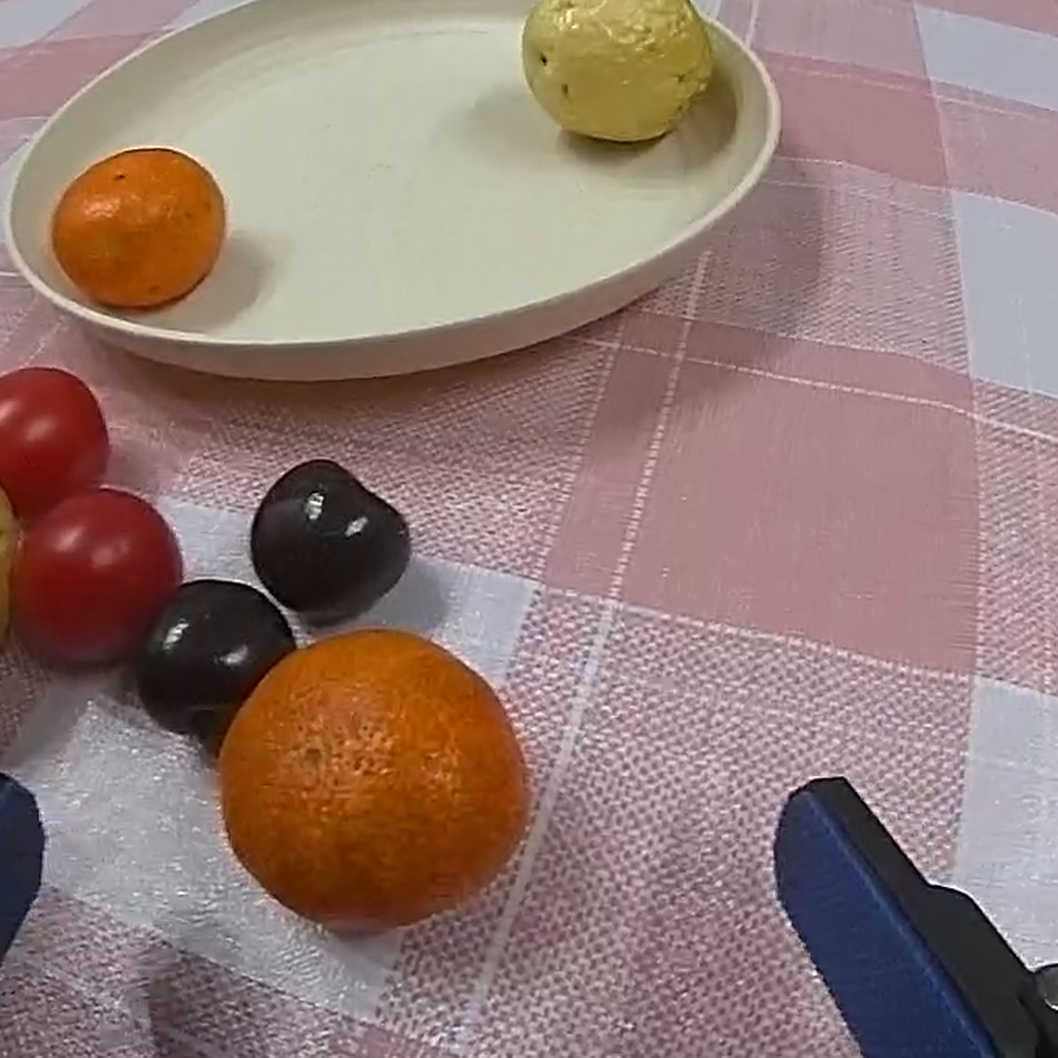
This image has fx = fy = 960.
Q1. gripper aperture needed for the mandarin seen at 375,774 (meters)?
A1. 0.04 m

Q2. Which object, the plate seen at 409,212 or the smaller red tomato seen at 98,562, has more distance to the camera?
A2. The plate

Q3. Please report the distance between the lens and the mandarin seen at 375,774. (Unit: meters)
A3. 0.11 m

